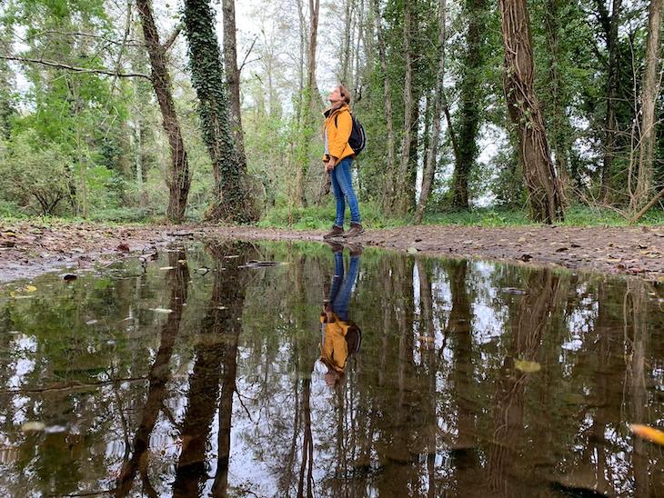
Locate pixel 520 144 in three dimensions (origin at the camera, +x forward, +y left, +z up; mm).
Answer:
(7227, -3357, 1853)

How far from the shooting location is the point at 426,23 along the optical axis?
11477mm

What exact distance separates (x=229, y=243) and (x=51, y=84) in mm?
13472

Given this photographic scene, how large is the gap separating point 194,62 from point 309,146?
3950 mm

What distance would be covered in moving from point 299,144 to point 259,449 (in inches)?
412

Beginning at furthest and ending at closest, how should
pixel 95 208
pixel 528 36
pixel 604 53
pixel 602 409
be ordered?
pixel 95 208 → pixel 604 53 → pixel 528 36 → pixel 602 409

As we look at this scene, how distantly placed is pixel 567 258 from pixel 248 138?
12.8 m

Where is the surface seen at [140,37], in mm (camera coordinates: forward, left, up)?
(11328, 5339, 5897)

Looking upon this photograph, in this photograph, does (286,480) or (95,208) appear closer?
(286,480)

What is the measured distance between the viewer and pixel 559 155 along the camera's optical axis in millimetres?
13141

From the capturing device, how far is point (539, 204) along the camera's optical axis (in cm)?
733

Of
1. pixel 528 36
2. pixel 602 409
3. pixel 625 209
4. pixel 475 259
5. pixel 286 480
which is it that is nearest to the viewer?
pixel 286 480

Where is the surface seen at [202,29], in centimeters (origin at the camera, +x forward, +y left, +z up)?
(986, 315, 533)

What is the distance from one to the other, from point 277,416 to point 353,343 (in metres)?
0.57

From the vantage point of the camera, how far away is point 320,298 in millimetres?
2285

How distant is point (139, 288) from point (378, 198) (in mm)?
12279

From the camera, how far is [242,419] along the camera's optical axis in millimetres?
961

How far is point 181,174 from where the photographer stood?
10820 millimetres

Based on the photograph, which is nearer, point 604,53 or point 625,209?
point 625,209

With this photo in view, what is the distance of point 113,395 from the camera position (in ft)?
3.41

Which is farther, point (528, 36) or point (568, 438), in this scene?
point (528, 36)

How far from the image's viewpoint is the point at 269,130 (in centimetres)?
1195

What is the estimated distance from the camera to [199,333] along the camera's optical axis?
160 cm
